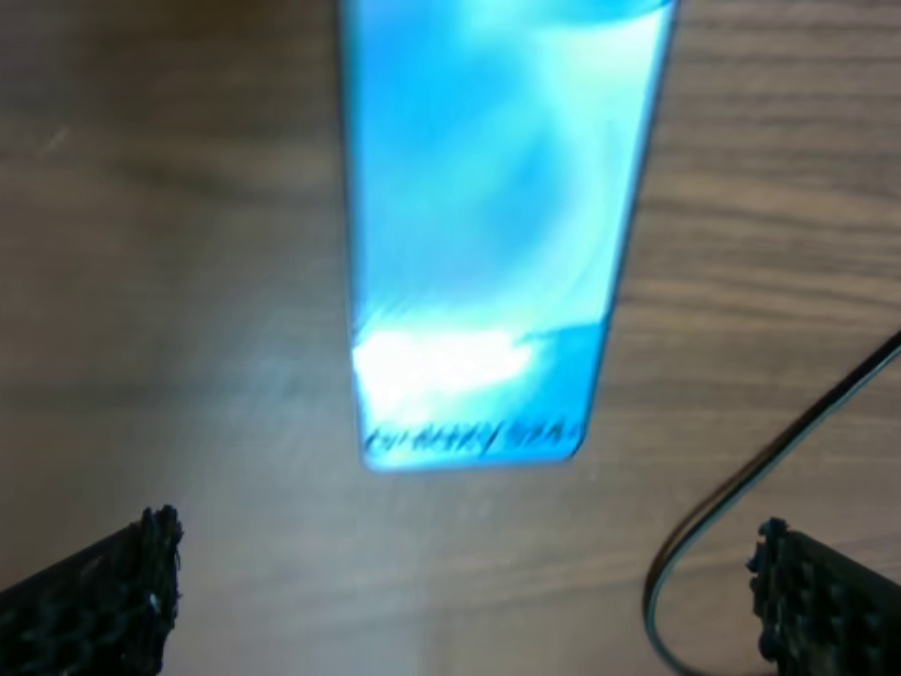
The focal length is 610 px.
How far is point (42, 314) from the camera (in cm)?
16.5
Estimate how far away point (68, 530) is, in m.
0.209
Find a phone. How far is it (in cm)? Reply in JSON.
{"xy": [498, 87], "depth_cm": 14.1}
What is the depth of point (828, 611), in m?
0.079
